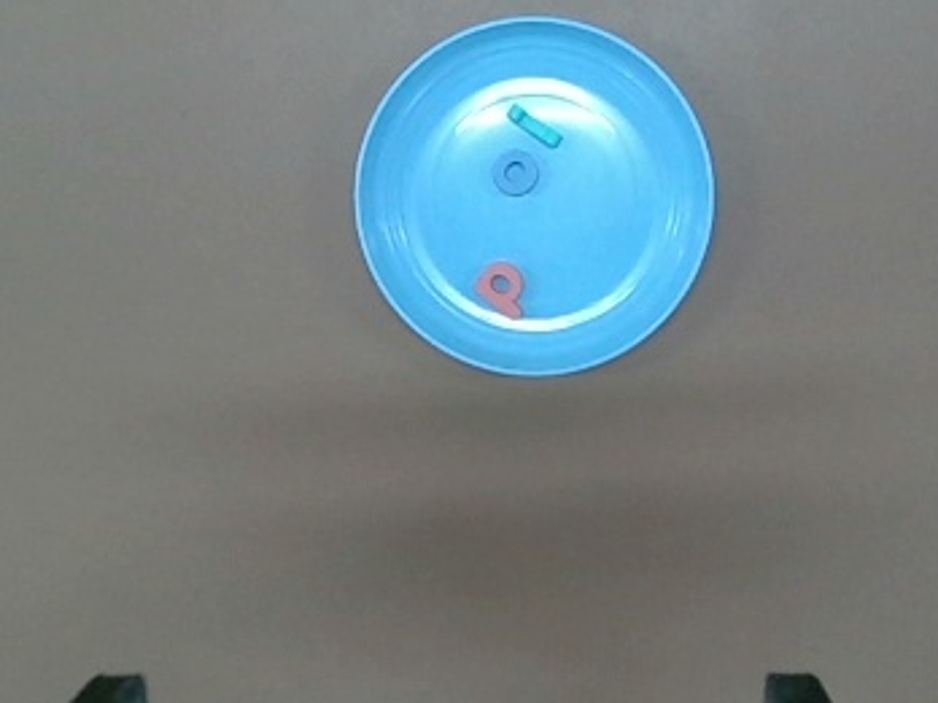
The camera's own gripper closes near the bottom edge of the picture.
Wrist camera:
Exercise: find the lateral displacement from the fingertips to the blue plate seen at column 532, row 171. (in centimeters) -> right by 1.3 cm
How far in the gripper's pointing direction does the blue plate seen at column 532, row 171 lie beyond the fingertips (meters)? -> 0.433 m
